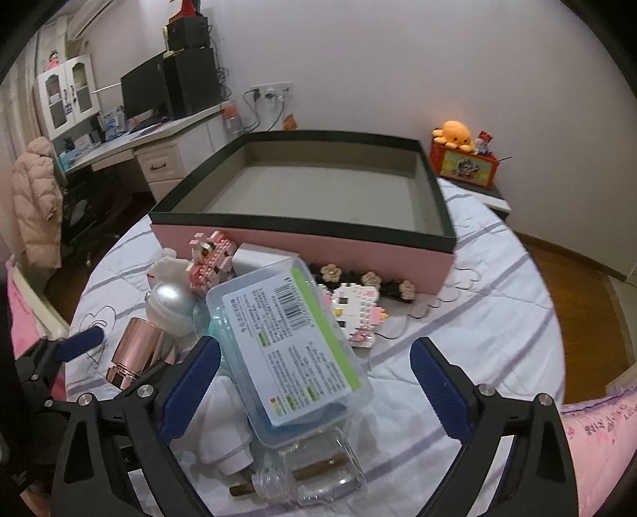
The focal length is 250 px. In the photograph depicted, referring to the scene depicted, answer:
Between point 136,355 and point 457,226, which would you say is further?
point 457,226

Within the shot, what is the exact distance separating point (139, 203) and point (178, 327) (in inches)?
94.72

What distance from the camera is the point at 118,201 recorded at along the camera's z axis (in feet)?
5.18

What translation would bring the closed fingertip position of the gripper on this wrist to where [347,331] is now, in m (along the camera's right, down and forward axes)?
(0.020, 0.001, 0.025)

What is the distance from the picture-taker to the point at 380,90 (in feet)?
3.06

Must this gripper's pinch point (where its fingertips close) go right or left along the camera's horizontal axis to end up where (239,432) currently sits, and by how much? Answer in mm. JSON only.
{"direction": "left", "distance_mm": 41}

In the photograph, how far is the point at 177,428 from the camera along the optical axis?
61 mm

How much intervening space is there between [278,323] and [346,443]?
8.3cm

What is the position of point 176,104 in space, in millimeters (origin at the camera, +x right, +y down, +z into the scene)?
(-674, -829, 857)

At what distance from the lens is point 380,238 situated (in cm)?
16.6

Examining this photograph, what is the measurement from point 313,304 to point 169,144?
3.626 ft

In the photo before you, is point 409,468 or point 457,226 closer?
point 409,468

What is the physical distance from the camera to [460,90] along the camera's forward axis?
79.1cm

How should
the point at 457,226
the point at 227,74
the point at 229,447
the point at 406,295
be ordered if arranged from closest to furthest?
the point at 229,447, the point at 406,295, the point at 457,226, the point at 227,74

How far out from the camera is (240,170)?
1.184 ft

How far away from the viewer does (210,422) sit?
0.328 ft

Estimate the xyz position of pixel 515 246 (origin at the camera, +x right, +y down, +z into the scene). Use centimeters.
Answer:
(24.6, -3.2, 22.3)

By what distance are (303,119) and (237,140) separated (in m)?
1.02

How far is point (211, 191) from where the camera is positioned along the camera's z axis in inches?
11.78

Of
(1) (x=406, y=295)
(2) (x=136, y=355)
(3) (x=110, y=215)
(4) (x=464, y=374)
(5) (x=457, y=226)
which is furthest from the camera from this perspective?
(3) (x=110, y=215)

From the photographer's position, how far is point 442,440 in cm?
11.2

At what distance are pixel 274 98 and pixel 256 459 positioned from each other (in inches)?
56.39

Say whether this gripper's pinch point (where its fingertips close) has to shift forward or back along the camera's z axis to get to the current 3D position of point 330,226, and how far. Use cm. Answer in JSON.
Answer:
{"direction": "forward", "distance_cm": 4.0}

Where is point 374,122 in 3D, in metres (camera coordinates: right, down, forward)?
(0.311, -0.774, 1.069)

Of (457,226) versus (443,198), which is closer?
(443,198)

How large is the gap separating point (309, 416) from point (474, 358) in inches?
5.21

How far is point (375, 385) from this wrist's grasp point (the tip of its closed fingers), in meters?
0.06
